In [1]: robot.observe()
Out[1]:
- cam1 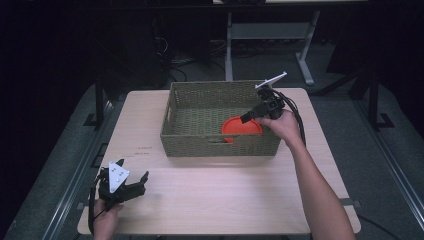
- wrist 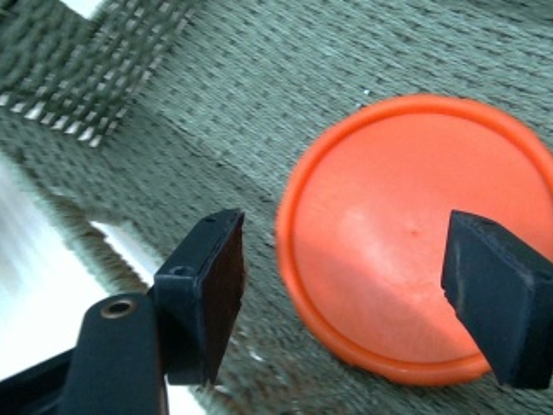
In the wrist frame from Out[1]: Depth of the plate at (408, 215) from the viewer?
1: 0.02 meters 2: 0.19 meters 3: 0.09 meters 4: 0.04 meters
2
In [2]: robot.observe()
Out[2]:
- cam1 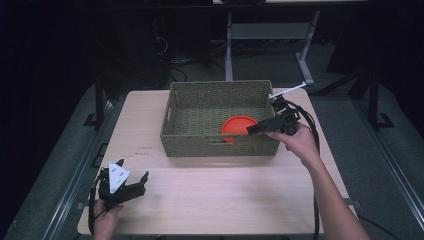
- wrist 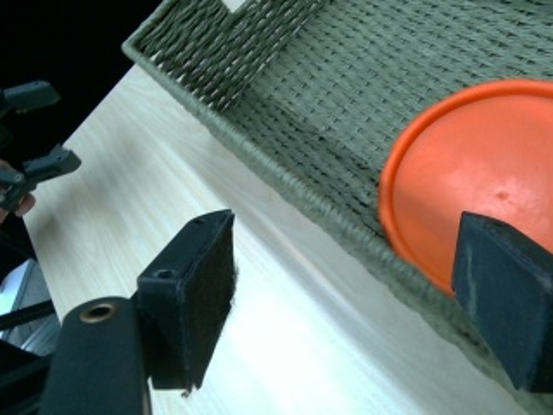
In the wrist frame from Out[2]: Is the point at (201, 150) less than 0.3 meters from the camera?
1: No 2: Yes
1
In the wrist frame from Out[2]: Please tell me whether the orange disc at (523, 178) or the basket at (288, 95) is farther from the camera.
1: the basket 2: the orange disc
1
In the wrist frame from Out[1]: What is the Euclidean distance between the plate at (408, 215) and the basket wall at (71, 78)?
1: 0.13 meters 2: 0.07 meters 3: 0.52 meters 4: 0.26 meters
4
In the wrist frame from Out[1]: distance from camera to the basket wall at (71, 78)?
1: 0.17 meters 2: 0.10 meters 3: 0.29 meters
3
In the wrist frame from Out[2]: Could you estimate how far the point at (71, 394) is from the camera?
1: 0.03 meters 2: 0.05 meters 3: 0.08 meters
2
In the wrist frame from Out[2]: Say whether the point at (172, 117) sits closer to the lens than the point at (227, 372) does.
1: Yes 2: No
2
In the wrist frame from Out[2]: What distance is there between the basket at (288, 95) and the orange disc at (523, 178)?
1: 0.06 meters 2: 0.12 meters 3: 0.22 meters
3
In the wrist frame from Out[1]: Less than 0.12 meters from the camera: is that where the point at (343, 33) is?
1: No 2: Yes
1
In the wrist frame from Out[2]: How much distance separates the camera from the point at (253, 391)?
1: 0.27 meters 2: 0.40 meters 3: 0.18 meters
1
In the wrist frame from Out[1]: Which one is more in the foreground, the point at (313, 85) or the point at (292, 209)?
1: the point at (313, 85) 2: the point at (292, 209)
2
